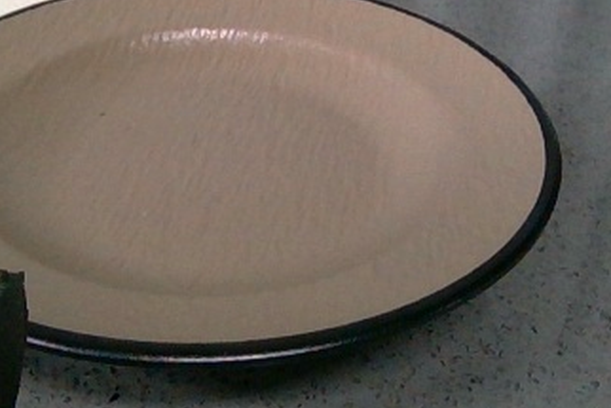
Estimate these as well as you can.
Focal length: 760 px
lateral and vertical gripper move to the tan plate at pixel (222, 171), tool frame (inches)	0.8 to the left, 3.1 down
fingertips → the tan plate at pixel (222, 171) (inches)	6.7
